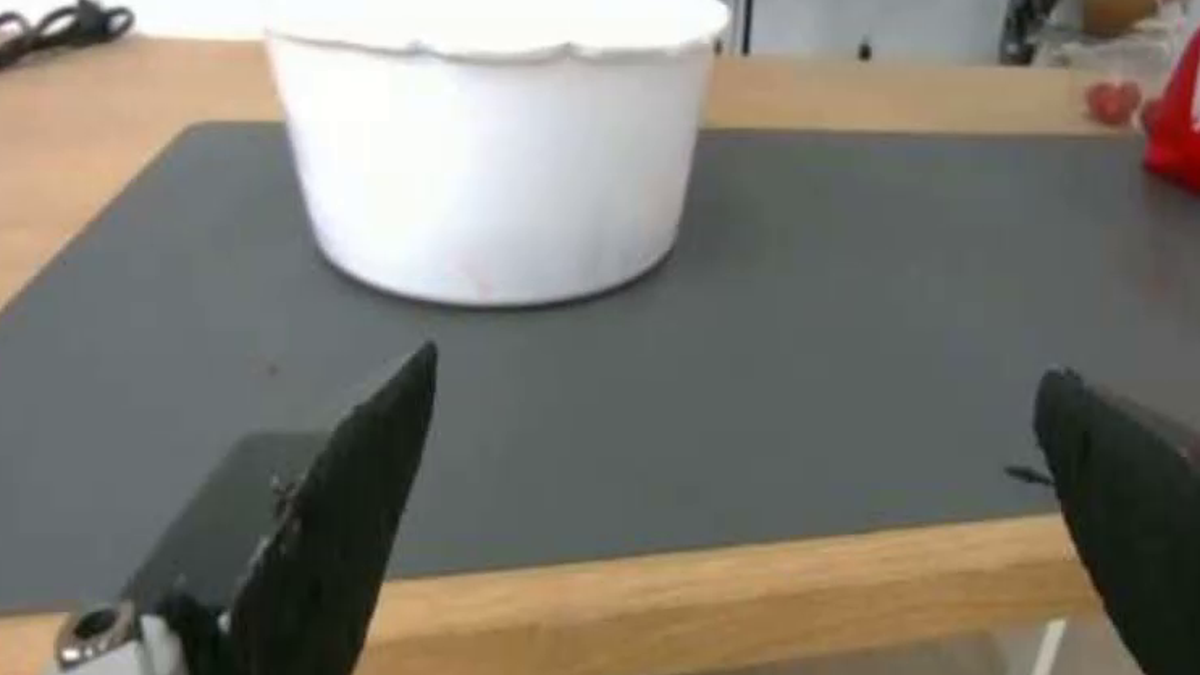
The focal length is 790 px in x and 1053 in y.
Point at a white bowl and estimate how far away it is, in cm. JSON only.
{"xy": [493, 112], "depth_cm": 30.6}
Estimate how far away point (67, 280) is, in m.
0.336
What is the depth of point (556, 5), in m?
0.476
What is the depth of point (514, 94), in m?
0.303
